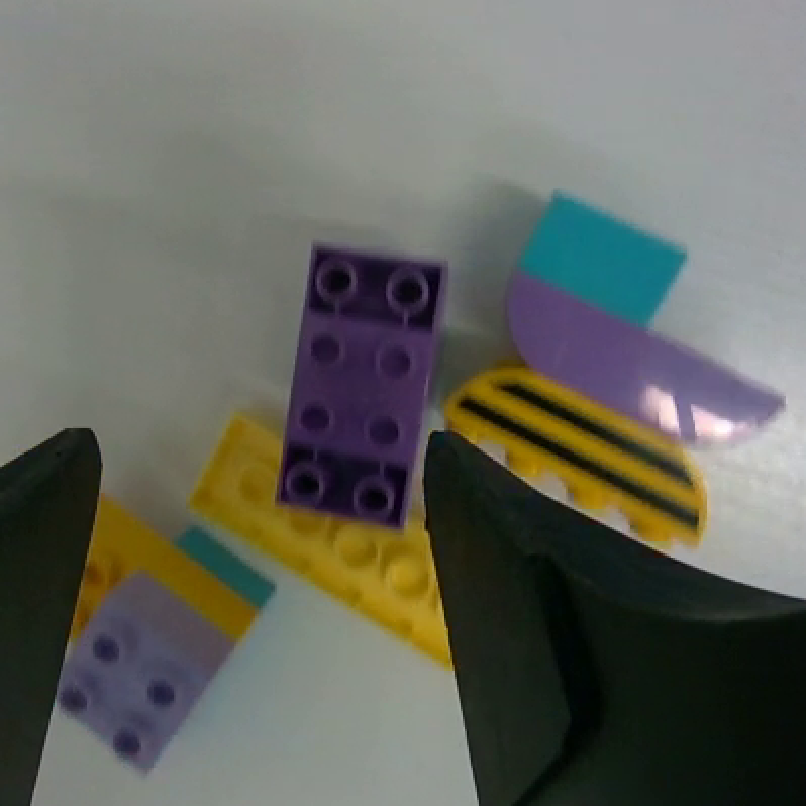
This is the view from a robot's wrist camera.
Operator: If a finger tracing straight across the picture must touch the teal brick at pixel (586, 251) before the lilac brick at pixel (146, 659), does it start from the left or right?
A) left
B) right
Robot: B
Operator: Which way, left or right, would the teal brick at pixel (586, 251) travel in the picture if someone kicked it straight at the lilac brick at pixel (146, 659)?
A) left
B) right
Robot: A
